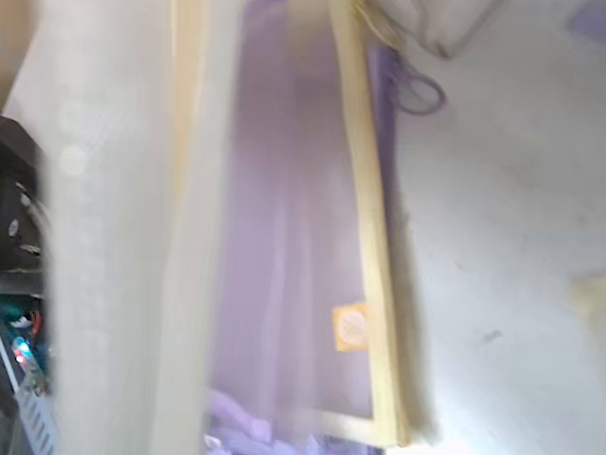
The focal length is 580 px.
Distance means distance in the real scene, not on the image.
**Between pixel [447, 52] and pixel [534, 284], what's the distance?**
About 4.4 inches.

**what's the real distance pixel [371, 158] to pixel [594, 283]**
About 4.2 inches.

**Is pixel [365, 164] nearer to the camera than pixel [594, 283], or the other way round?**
Pixel [594, 283].

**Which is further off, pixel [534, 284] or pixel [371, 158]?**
Pixel [371, 158].

